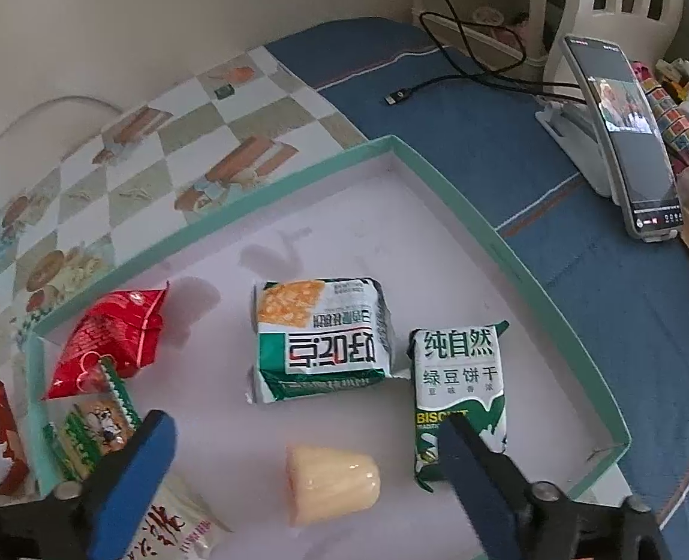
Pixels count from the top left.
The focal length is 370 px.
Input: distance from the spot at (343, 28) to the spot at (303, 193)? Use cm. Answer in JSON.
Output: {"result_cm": 33.9}
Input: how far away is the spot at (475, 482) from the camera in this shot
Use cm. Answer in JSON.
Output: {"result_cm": 7.8}
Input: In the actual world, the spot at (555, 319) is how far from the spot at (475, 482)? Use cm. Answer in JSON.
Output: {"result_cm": 11.7}
